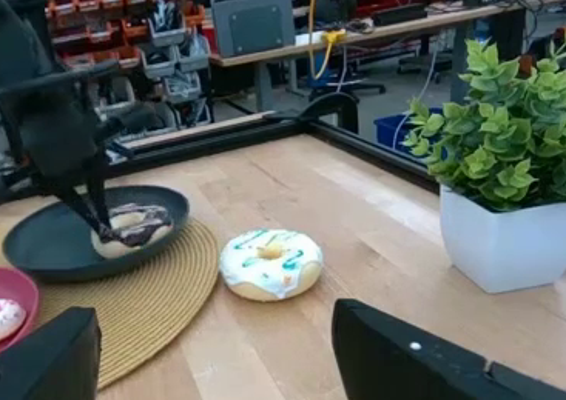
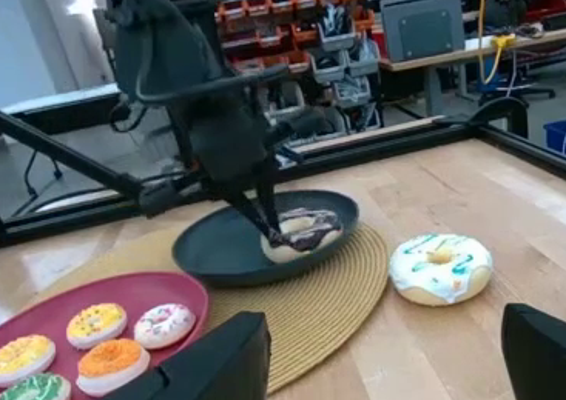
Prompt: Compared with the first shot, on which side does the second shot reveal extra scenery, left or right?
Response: left

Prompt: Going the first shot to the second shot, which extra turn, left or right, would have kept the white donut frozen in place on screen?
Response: right

